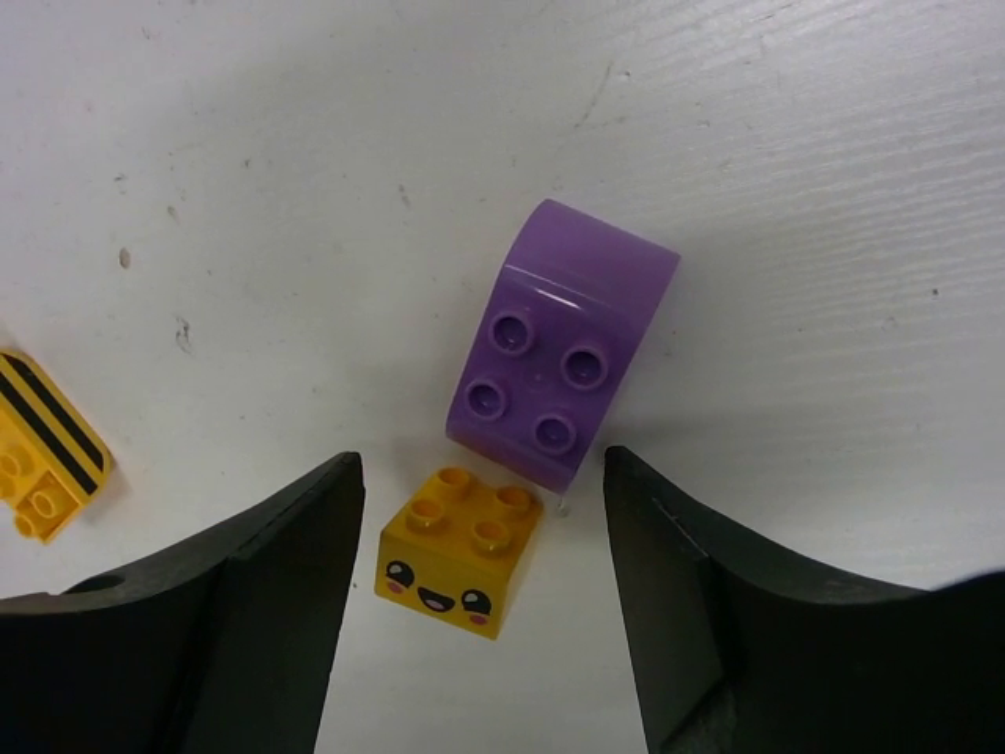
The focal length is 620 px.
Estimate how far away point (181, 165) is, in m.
0.160
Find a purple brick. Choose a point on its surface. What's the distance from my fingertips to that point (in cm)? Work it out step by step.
Where the fingertips would meet: pixel (483, 461), depth: about 14.9 cm
Purple brick: pixel (581, 283), depth: about 12.2 cm
Ahead = object depth - fingertip depth = 12.2 - 14.9 = -2.7 cm
Right of the fingertips: about 2.0 cm
Down from the fingertips: about -3.8 cm
Straight-line distance = sqrt(ahead^2 + right^2 + down^2) = sqrt((-2.7)^2 + 2.0^2 + (-3.8)^2) = 5.1 cm
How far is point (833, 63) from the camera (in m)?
0.110
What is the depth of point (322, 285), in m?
0.159
